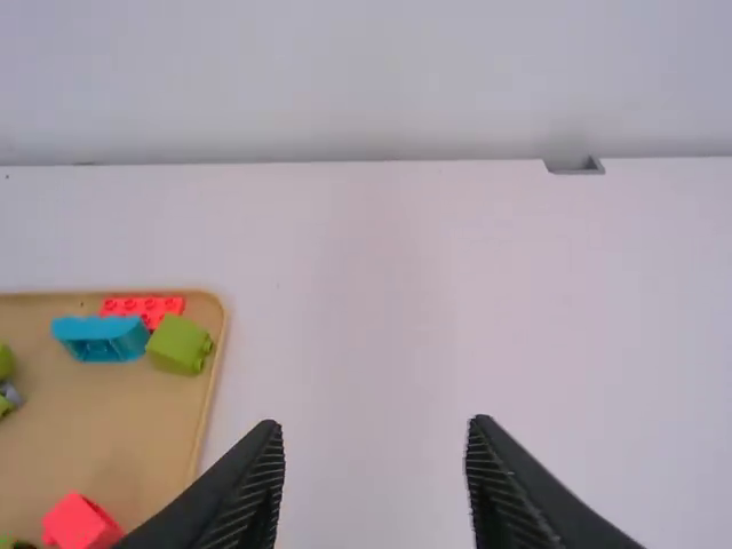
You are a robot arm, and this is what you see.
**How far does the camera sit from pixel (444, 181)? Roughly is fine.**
Around 49 cm

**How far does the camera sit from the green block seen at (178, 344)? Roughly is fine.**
Around 32 cm

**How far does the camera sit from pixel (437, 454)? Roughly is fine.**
Around 29 cm

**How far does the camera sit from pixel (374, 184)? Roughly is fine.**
Around 49 cm

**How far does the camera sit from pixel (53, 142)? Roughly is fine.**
Around 51 cm

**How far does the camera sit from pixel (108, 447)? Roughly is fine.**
Around 29 cm

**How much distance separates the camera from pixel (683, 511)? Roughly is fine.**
Around 27 cm

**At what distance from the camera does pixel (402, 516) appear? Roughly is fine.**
Around 27 cm

